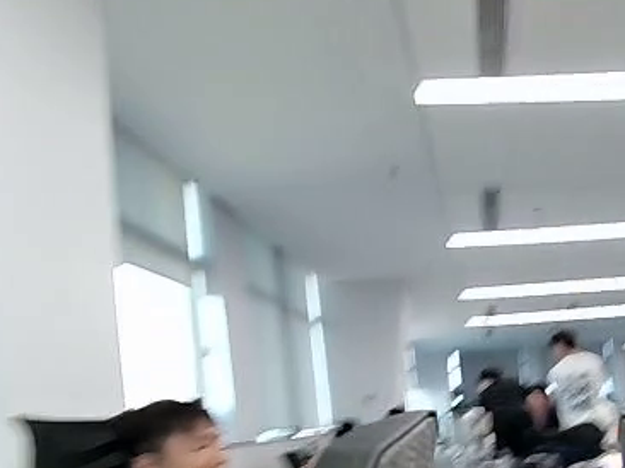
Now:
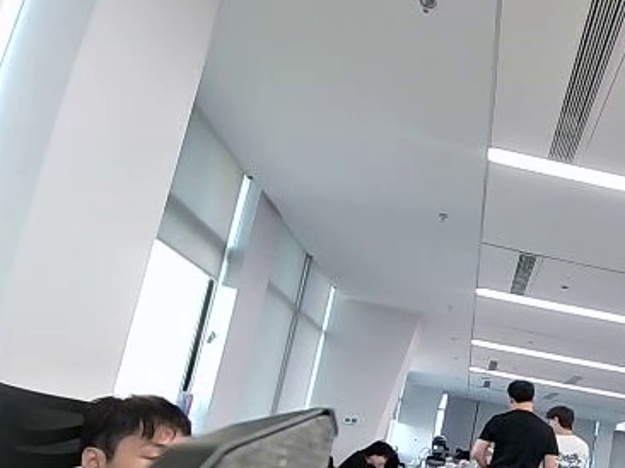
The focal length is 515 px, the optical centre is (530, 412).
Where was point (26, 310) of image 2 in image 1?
[27, 347]
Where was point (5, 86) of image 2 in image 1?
out of view
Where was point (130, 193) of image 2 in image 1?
[86, 214]
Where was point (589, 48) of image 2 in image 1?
out of view
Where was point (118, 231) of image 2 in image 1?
[87, 254]
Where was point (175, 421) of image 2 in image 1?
[197, 415]
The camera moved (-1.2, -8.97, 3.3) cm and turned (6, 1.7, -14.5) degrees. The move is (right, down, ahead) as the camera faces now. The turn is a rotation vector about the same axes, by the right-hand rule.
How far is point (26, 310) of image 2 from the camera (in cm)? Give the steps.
In image 1: (27, 347)
Lens distortion: small
Without the rotation = (27, 347) rotated by (-6, -1.7, 14.5) degrees = (33, 273)
Disparity in y = 273 − 310 = -37 px
Pixels from centre = 273 − 412 = -139 px
Depth = (focal length × move down − pixels from centre × move ahead) ÷ disparity = (515 × (-8.97) − (-139) × 3.3) ÷ (-37) = (-4619.55 − (-458.7)) ÷ (-37) = -4160.85 ÷ (-37) = 112.5 cm
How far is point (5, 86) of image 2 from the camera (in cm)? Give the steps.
In image 1: out of view, so can't triangulate
Estimated depth ≈ 110.2 cm
